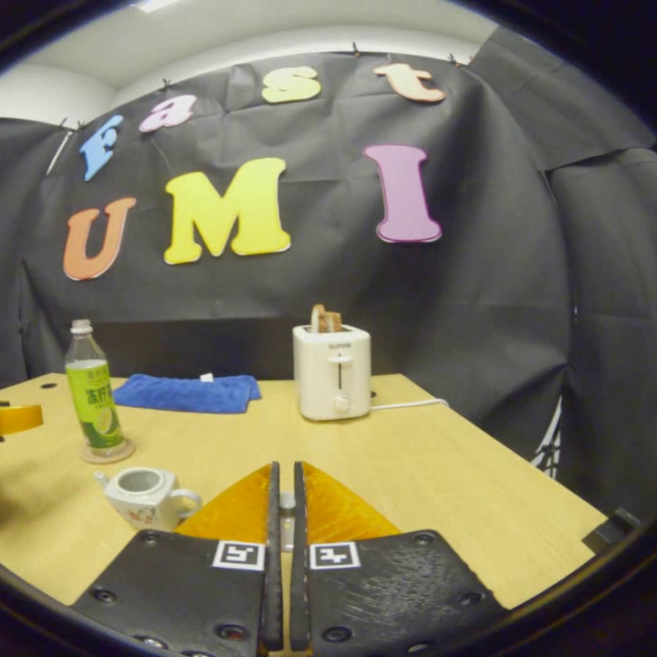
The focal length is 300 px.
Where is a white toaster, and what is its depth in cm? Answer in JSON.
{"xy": [331, 354], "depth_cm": 49.3}
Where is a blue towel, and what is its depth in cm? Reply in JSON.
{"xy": [193, 395], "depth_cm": 64.1}
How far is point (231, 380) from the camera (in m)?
0.771
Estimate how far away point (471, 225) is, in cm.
58.9
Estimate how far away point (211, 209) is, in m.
0.740
